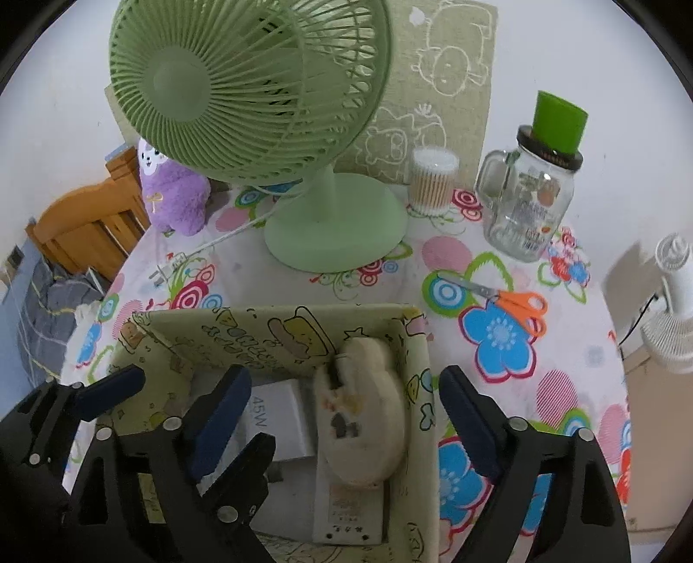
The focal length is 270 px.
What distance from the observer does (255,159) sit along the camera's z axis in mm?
143

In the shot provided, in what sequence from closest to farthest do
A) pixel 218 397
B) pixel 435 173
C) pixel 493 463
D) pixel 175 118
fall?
pixel 493 463 → pixel 218 397 → pixel 175 118 → pixel 435 173

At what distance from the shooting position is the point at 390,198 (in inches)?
12.14

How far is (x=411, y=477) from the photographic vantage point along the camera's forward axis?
9.6 cm

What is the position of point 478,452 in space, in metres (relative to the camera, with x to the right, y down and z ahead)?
(0.045, 0.053, 0.071)

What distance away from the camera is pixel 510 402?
0.586 ft

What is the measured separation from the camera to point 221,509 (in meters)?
0.062

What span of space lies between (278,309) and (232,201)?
1.063 feet

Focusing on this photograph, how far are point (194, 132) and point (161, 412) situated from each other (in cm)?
19.9

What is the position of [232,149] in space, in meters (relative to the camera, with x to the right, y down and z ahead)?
(-0.068, -0.089, 0.133)

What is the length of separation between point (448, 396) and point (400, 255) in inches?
7.73

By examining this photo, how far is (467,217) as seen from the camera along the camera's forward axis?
0.306 meters

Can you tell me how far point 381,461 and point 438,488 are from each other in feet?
0.117

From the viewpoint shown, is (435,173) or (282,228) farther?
(282,228)

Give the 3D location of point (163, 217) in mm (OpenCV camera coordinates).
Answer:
(-266, -116, 312)

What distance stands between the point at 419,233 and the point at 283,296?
0.169m

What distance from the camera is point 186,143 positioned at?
0.131m

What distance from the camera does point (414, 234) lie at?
29.5 centimetres

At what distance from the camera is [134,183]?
339 mm

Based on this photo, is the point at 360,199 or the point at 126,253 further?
the point at 126,253

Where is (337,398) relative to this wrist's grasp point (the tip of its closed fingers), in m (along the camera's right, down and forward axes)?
(-0.005, 0.023, 0.019)

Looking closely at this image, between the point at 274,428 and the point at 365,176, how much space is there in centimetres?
31.5

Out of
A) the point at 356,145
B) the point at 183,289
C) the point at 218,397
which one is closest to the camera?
the point at 218,397

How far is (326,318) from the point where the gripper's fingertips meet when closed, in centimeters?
2.8

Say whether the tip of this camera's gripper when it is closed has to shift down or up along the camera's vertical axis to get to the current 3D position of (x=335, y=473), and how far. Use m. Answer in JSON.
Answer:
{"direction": "down", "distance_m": 0.066}

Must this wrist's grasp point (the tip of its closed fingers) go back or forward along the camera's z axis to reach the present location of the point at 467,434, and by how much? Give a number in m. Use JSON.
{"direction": "back", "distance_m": 0.048}

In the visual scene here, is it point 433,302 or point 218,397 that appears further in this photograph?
point 433,302
